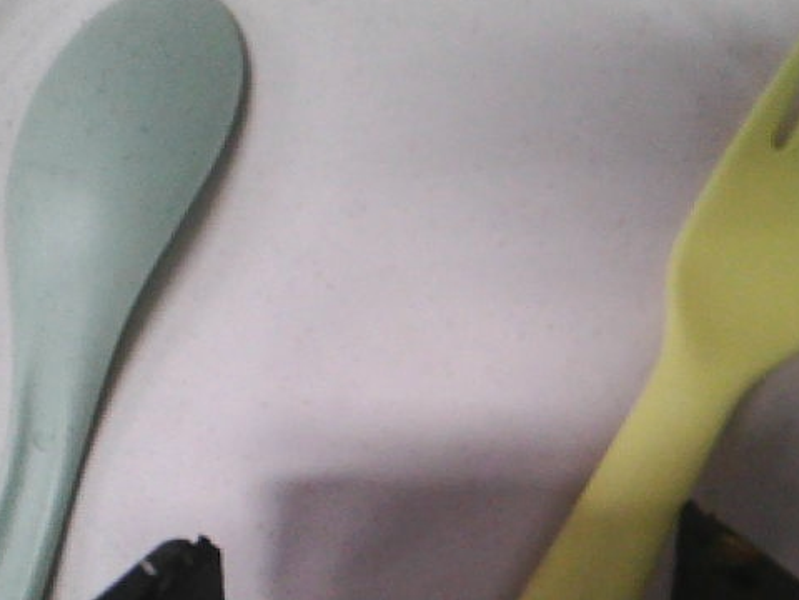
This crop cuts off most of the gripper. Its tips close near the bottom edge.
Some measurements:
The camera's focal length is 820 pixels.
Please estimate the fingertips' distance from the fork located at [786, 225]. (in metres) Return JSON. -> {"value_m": 0.072}
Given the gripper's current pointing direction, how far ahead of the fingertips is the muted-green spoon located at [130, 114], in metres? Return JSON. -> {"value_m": 0.047}
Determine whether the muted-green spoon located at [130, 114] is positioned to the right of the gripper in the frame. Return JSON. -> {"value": false}
